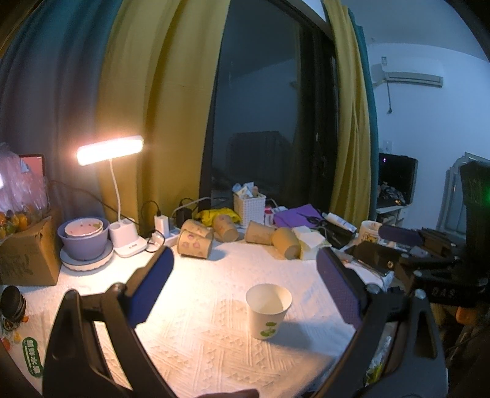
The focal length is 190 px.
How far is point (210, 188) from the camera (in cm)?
74.0
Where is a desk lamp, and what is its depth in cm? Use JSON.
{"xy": [128, 243], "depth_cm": 47.1}
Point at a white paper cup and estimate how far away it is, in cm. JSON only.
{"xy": [269, 302], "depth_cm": 28.1}
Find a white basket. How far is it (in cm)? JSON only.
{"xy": [250, 209], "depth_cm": 68.9}
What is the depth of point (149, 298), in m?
0.078
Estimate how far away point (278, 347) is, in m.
0.226
